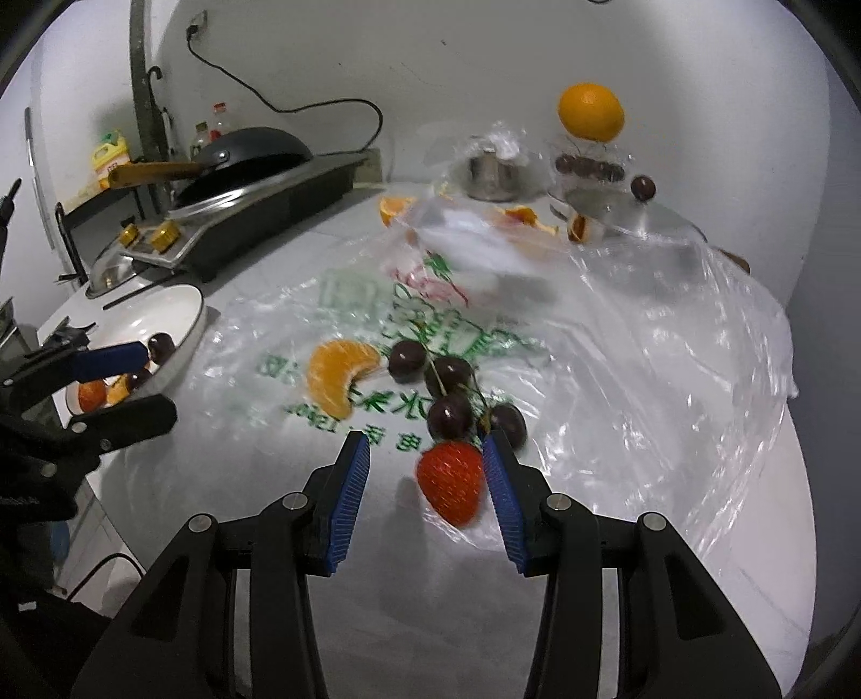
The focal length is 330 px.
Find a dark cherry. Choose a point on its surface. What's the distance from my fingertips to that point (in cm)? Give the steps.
Where the fingertips would meet: pixel (428, 443), depth ≈ 12.9 cm
Dark cherry: pixel (408, 357), depth ≈ 20.5 cm
Ahead = object depth - fingertip depth = 20.5 - 12.9 = 7.6 cm
Right of the fingertips ≈ -1.2 cm
Down from the fingertips ≈ -3.3 cm
Straight-line distance = sqrt(ahead^2 + right^2 + down^2) = sqrt(7.6^2 + (-1.2)^2 + (-3.3)^2) = 8.4 cm
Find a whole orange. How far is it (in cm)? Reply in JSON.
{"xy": [590, 110], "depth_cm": 30.1}
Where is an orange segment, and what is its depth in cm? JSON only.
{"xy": [336, 362], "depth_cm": 20.3}
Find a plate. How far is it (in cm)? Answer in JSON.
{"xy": [175, 312], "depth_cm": 27.9}
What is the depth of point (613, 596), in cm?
9.8
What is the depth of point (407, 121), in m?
0.53
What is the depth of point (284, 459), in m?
0.17
